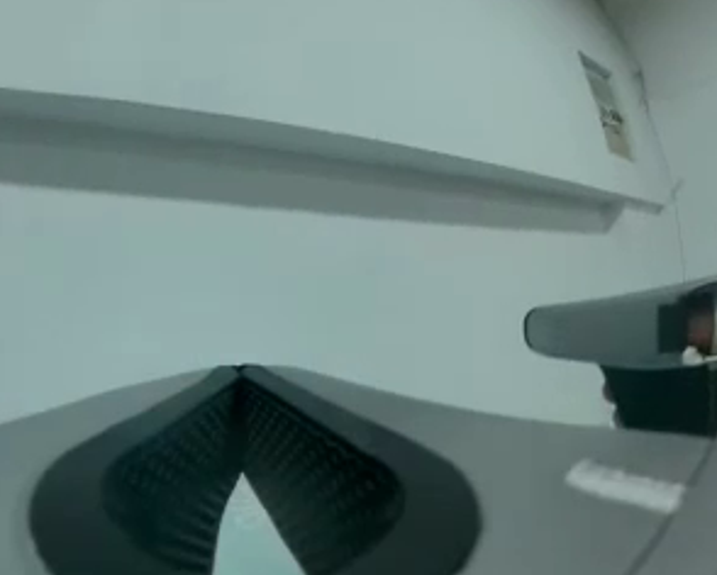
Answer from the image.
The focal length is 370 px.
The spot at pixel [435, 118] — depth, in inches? 39.2 inches
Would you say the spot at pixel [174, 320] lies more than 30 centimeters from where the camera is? Yes
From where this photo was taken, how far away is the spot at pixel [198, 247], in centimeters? 77.0 centimeters
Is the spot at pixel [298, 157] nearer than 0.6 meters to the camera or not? No
